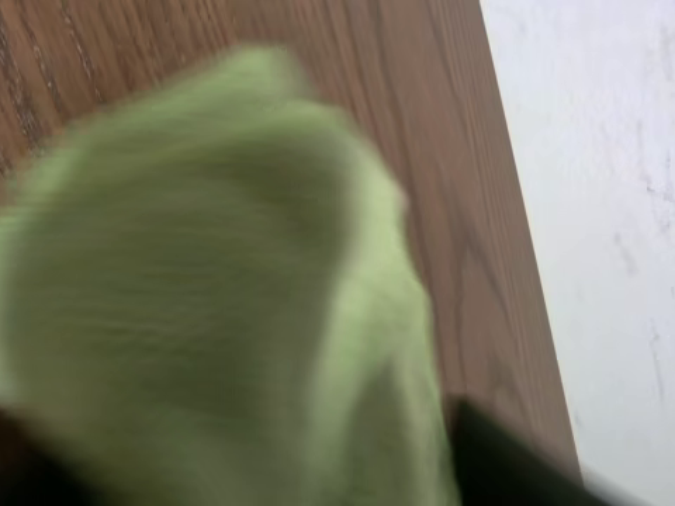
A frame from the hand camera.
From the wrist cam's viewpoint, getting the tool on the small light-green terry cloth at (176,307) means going up.
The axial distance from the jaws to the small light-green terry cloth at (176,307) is 0.02 m.
